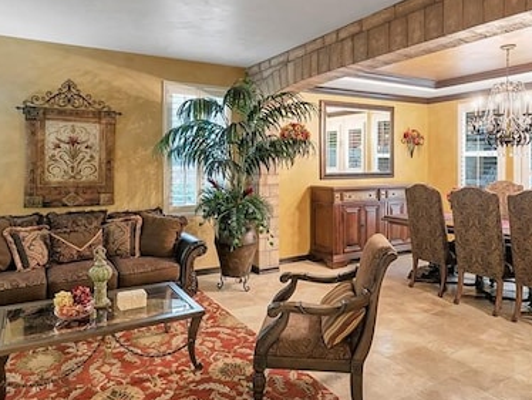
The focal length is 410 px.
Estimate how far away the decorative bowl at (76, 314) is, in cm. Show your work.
Edges: (54, 314), (94, 310)
Actual size ≈ 24.8 cm
Size in the image = √((94 − 54)² + (314 − 310)²) = 40 px
Distance from the camera = focal length × actual size / size in the image = 410 × 24.8 / 40 = 254.2 cm
